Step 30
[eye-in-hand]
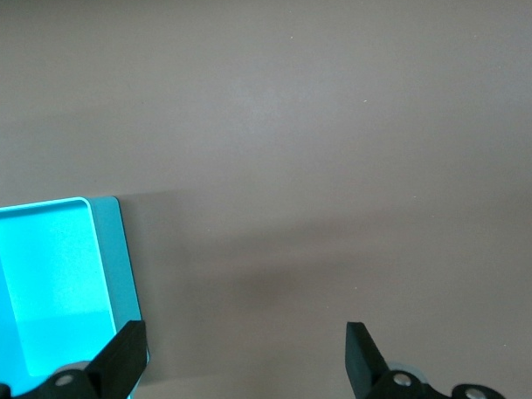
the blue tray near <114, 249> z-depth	524 mm
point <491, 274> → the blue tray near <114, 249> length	622 mm
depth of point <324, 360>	594 mm
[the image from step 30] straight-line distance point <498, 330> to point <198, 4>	736 mm
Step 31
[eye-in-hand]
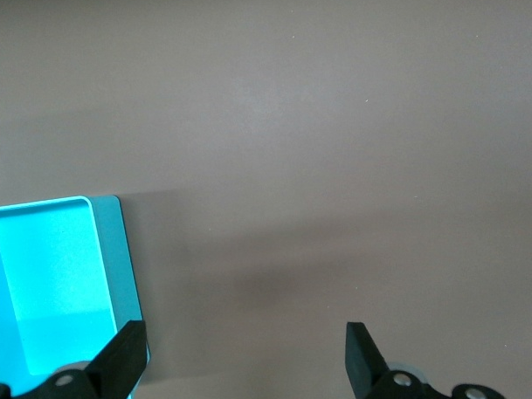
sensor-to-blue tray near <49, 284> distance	588 mm
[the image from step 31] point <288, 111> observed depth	538 mm
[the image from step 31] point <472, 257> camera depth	561 mm
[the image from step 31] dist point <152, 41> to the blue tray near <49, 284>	449 mm
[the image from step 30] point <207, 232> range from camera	568 mm
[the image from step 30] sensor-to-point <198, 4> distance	520 mm
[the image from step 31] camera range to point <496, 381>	590 mm
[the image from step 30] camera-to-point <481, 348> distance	582 mm
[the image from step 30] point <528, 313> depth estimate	572 mm
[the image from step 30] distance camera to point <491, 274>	564 mm
